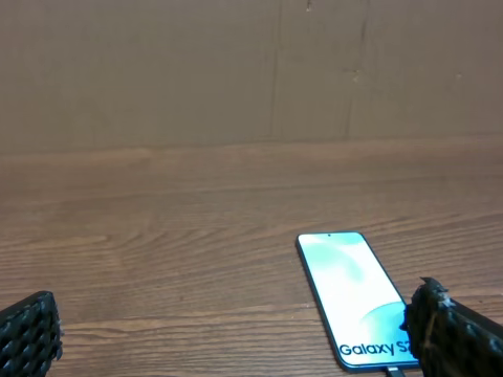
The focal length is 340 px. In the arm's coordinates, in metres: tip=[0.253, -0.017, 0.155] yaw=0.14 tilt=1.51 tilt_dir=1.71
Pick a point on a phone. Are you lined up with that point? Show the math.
Phone: at (357, 297)
Spot straight below the gripper: below the picture
Offset right in the picture: about 0.122 m
Offset up in the picture: about 0.149 m
Picture right, in the arm's axes = (cos(yaw), sin(yaw)) = (cos(0.14), sin(0.14)) = (0.990, 0.140)
Picture up, in the arm's axes = (-sin(yaw), cos(yaw)) = (-0.140, 0.990)
Move = offset right * picture right + offset up * picture up = 0.122 * (0.990, 0.140) + 0.149 * (-0.140, 0.990) = (0.100, 0.165) m
New position = tip + move = (0.253, -0.017) + (0.100, 0.165) = (0.353, 0.148) m
Length of the move = sqrt(0.100^2 + 0.165^2) = 0.193 m
Lined up (within 0.02 m)? 0.193 >= 0.02, so no
